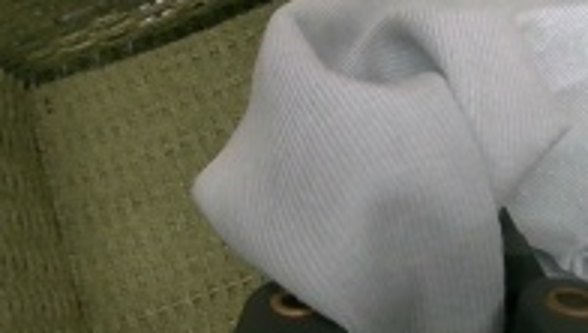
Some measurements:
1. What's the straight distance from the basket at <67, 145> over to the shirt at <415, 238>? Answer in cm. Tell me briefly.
distance from the basket at <67, 145> to the shirt at <415, 238> is roughly 41.8 cm
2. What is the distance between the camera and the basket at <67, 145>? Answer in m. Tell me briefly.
Along the camera's viewing axis, the basket at <67, 145> is 0.458 m out.
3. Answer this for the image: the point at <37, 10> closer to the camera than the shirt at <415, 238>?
nope
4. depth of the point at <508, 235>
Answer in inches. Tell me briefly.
The point at <508, 235> is at a depth of 3.6 in.
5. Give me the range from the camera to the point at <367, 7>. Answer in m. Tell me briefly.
Looking through the camera, the point at <367, 7> is about 0.094 m away.
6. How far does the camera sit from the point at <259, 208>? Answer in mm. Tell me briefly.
From where the picture was taken, the point at <259, 208> is about 81 mm away.
